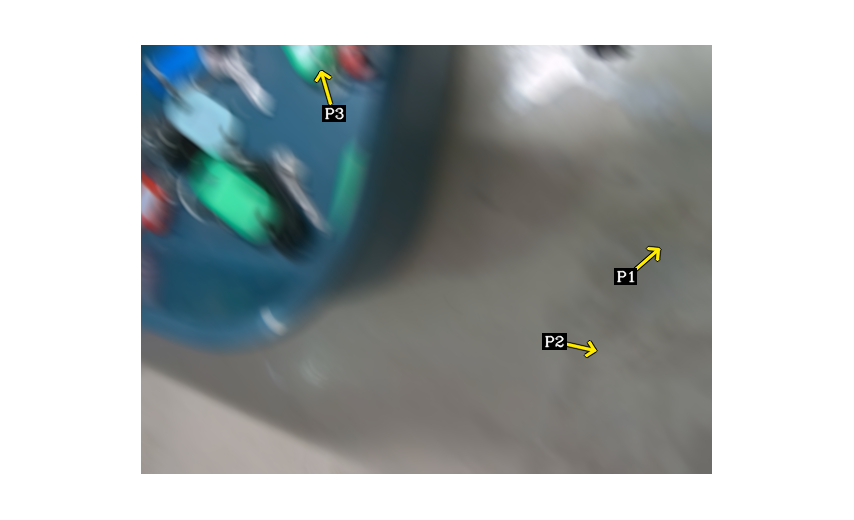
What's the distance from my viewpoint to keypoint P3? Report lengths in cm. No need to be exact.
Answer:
~16 cm.
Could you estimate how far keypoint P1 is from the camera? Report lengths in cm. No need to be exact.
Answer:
~12 cm.
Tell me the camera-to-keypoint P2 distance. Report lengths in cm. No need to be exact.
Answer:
~12 cm.
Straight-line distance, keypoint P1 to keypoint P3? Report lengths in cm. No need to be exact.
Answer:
~14 cm.
